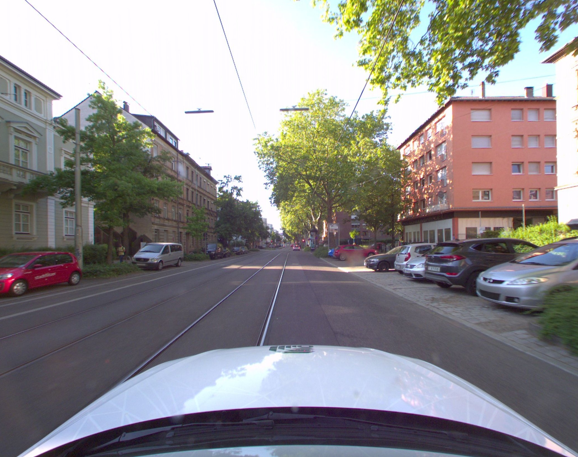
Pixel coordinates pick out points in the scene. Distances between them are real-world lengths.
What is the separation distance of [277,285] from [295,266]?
8.63 m

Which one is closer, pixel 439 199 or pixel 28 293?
pixel 28 293

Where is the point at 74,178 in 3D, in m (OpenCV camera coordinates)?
(-12.04, -2.74, 15.25)

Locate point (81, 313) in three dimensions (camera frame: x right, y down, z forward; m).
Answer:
(-4.75, 1.93, 6.05)

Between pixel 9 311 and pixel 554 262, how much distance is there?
12719 mm

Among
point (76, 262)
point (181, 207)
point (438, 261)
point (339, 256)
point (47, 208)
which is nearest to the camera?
point (438, 261)

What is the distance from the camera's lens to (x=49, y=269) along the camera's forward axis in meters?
10.4

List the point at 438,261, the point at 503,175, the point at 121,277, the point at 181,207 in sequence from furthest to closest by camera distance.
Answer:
the point at 181,207, the point at 503,175, the point at 121,277, the point at 438,261

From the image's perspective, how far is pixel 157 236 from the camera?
107 ft

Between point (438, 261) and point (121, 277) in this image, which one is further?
point (121, 277)

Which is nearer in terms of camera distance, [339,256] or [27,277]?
[27,277]

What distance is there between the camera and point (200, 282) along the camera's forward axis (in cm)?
1130

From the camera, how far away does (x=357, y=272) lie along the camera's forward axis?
589 inches

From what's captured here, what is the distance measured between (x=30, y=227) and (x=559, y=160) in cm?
3341

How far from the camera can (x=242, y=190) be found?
4822cm

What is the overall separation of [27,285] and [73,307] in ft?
15.5

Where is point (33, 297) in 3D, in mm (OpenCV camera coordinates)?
(-8497, 2274, 8808)

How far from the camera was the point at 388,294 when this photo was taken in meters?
8.43

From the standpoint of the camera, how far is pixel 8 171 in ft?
50.1

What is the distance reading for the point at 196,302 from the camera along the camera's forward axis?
7221 millimetres

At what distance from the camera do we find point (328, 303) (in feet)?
22.5

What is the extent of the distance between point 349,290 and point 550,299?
5.30 meters

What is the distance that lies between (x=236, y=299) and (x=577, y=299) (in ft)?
22.1
